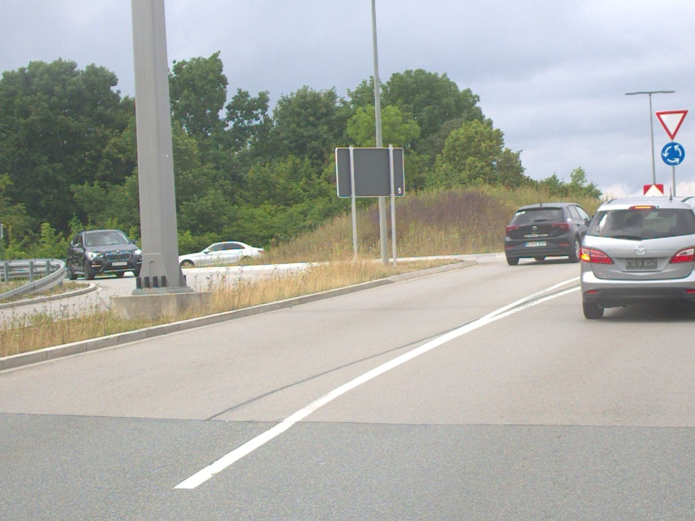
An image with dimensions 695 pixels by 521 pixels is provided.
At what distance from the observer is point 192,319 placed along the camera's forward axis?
22495 millimetres

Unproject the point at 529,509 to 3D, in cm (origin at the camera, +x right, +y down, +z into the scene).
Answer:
(99, 135, 915)

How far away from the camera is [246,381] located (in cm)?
1587

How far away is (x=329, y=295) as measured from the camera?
28339 mm

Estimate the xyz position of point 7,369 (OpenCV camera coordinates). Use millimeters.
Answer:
(-3337, 1060, 16491)

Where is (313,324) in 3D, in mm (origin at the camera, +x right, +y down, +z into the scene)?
(-462, 860, 22813)

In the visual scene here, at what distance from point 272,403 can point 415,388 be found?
1.59 metres

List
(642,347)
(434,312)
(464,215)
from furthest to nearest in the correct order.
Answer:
(464,215), (434,312), (642,347)

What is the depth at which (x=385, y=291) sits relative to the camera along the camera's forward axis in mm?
30571

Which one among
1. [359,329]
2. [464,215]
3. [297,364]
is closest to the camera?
[297,364]

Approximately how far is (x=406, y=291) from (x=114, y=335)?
1102 centimetres

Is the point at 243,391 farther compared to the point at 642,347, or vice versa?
the point at 642,347

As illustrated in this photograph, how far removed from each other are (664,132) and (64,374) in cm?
2684

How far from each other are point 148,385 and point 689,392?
16.0 ft

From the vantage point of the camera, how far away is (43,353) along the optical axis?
1801cm

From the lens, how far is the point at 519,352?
18498mm

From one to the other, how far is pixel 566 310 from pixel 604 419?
12138 millimetres

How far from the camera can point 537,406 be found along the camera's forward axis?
13.6m

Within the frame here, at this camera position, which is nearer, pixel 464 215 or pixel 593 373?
pixel 593 373

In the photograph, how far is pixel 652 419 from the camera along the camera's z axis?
41.8 ft

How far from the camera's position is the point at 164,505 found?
9.34 meters

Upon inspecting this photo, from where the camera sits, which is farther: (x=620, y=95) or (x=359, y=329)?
(x=620, y=95)

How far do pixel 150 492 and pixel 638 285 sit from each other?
12367 mm
